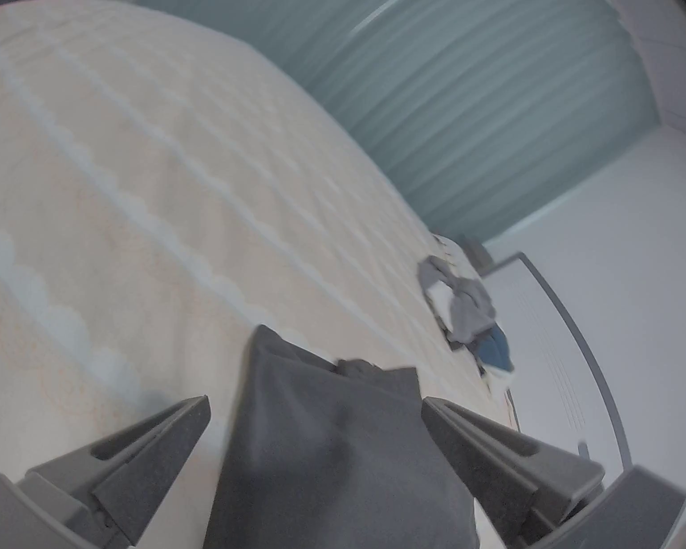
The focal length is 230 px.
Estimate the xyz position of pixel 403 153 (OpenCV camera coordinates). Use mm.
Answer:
(397, -776, 1402)

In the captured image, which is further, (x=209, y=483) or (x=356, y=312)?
(x=356, y=312)

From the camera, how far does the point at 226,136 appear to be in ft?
0.725

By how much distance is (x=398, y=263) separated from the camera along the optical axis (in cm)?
45.1

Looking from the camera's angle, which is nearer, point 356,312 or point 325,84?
point 356,312

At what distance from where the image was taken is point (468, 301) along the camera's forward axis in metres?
0.462

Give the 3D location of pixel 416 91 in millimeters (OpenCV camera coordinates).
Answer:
(460, -1083, 1159)

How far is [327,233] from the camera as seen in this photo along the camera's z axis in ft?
0.917

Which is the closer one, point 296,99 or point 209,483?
point 209,483

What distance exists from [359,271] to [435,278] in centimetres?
29.6

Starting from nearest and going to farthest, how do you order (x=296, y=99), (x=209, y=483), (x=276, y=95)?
(x=209, y=483), (x=276, y=95), (x=296, y=99)

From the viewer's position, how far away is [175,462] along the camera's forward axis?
0.050m

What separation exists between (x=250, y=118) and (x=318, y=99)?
4.158ft

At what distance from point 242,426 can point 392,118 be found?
1610 mm

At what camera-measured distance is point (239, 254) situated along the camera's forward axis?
15.7 cm

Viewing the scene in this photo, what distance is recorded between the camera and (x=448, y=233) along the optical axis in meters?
1.717

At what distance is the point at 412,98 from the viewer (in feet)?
3.892

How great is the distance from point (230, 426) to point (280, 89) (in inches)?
31.49

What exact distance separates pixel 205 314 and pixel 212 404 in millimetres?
50

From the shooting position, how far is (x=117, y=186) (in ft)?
0.327

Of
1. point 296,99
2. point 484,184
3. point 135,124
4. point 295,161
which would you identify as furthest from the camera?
point 484,184

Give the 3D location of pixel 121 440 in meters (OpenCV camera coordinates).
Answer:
(-0.065, 0.049, 0.039)

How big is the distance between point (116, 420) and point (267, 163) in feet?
0.925
